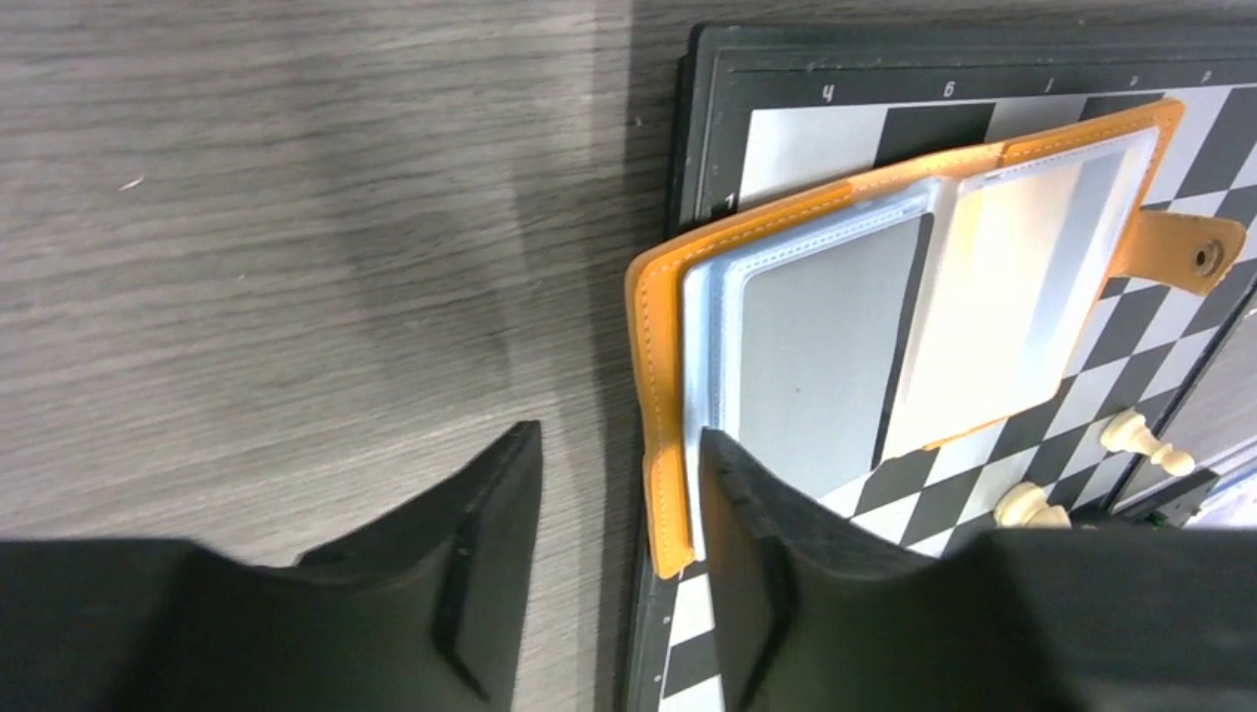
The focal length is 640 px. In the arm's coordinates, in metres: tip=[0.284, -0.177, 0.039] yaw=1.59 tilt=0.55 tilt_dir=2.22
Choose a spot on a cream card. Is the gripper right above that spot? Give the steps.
Cream card: at (1008, 306)
Going straight down, the gripper lands at: (574, 383)
Gap right in the picture ≈ 0.115 m
Gap up in the picture ≈ 0.013 m
Picture right, in the arm's axes = (cos(yaw), sin(yaw)) = (cos(1.59), sin(1.59)) = (-0.019, 1.000)
Picture up, in the arm's axes = (-sin(yaw), cos(yaw)) = (-1.000, -0.019)
Move = gap right × picture right + gap up × picture up = 0.115 × (-0.019, 1.000) + 0.013 × (-1.000, -0.019) = (-0.015, 0.115) m
Target = tip + move = (0.284, -0.177) + (-0.015, 0.115) = (0.269, -0.062) m
Distance to move = √((-0.015)² + 0.115²) = 0.116 m
Lined up (within 0.02 m)? 0.116 ≥ 0.02, so no
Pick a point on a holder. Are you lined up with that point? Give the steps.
Holder: at (661, 430)
Going straight down, the gripper lands at: (574, 383)
Gap right in the picture ≈ 0.010 m
Gap up in the picture ≈ 0.000 m
Picture right, in the arm's axes = (cos(yaw), sin(yaw)) = (cos(1.59), sin(1.59)) = (-0.019, 1.000)
Picture up, in the arm's axes = (-sin(yaw), cos(yaw)) = (-1.000, -0.019)
Move = gap right × picture right + gap up × picture up = 0.010 × (-0.019, 1.000) + 0.000 × (-1.000, -0.019) = (0.000, 0.010) m
Target = tip + move = (0.284, -0.177) + (0.000, 0.010) = (0.284, -0.167) m
Distance to move = √(0.000² + 0.010²) = 0.010 m
Lined up (within 0.02 m)? 0.010 < 0.02, so yes
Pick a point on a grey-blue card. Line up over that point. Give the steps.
Grey-blue card: at (823, 356)
Going straight down, the gripper lands at: (574, 383)
Gap right in the picture ≈ 0.051 m
Gap up in the picture ≈ 0.013 m
Picture right, in the arm's axes = (cos(yaw), sin(yaw)) = (cos(1.59), sin(1.59)) = (-0.019, 1.000)
Picture up, in the arm's axes = (-sin(yaw), cos(yaw)) = (-1.000, -0.019)
Move = gap right × picture right + gap up × picture up = 0.051 × (-0.019, 1.000) + 0.013 × (-1.000, -0.019) = (-0.014, 0.051) m
Target = tip + move = (0.284, -0.177) + (-0.014, 0.051) = (0.270, -0.126) m
Distance to move = √((-0.014)² + 0.051²) = 0.053 m
Lined up to begin with (within 0.02 m)? 0.053 ≥ 0.02, so no
